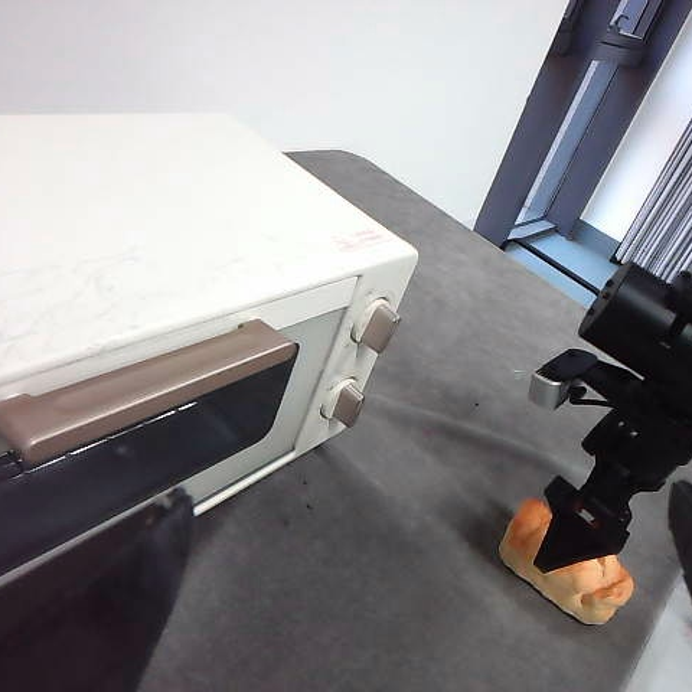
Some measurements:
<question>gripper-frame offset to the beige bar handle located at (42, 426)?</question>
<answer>143 mm left, 40 mm down and 109 mm forward.</answer>
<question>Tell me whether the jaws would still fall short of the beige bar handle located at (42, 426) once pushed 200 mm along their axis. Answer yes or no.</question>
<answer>No.</answer>
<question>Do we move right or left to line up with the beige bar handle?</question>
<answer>Left.</answer>
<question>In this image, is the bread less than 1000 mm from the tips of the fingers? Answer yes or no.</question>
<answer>Yes.</answer>
